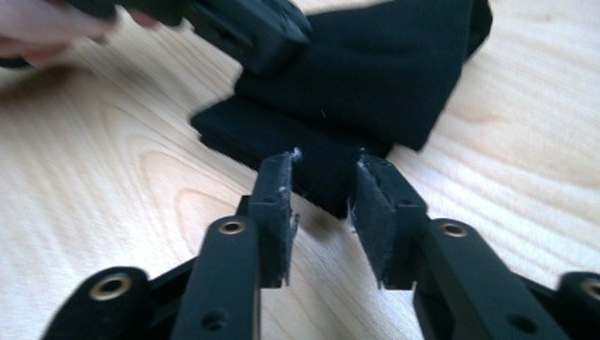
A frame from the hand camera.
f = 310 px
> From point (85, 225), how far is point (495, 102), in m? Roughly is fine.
Approximately 0.19 meters.
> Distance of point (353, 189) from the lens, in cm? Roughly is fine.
Close to 9 centimeters.
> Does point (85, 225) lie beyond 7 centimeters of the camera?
Yes
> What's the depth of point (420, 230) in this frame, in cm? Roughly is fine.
Close to 7 centimeters.
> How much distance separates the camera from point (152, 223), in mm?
That's 122 millimeters.
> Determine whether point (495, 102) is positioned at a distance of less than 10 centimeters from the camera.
No
